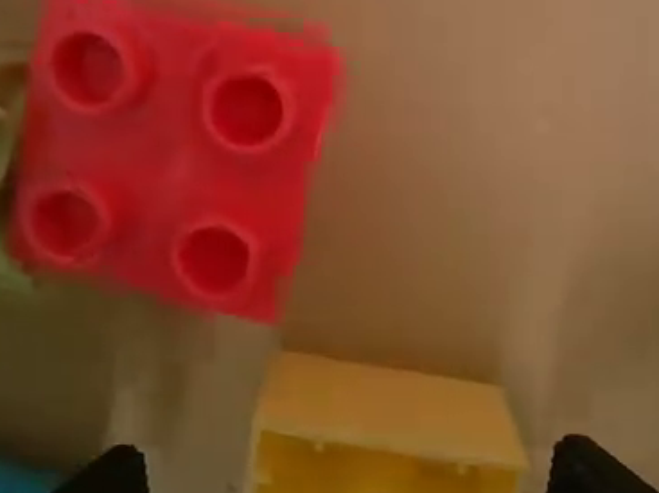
(1) Let me know the depth of point 399,190. No need to be exact.
Solution: Approximately 10cm
(2) Please compute the straight-line distance between the yellow block located at 388,418 and the red block located at 173,138. No need to be exact.
Solution: Approximately 4cm
(3) The yellow block located at 388,418 is how far from the camera? No need to be exact.
Solution: Approximately 9cm
(4) Is it point 216,447 or the red block located at 173,138 that's farther from the camera?
Solution: Point 216,447
